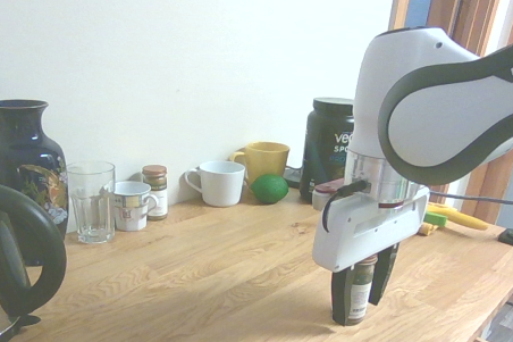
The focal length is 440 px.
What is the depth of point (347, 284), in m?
0.55
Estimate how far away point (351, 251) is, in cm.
51.3
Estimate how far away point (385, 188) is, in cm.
49.9
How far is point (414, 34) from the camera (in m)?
0.44
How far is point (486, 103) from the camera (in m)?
0.34
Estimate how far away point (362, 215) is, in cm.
50.3
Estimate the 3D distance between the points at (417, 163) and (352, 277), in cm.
20.7
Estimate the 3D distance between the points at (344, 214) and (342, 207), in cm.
0.9
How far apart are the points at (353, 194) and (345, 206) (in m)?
0.03
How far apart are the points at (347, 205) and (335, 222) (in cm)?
2.3
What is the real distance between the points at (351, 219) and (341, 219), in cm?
1.5
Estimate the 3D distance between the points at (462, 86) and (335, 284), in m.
0.28
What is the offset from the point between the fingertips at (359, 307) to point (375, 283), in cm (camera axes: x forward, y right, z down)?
1.8, 2.8, -3.1
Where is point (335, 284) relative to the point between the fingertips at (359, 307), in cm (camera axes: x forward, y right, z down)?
-5.2, -4.6, -3.7
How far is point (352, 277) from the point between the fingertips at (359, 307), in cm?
8.4
